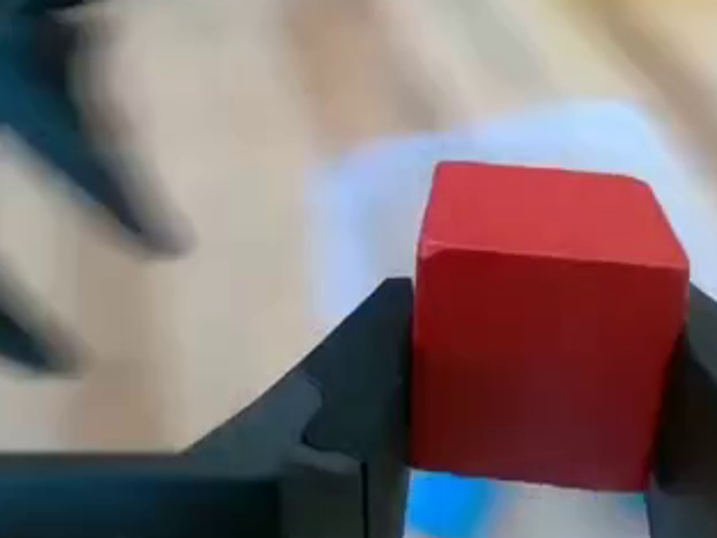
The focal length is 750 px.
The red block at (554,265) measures 2.8 centimeters across.
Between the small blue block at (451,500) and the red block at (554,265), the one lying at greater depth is the small blue block.
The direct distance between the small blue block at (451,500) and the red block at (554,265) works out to 20.0 centimeters.
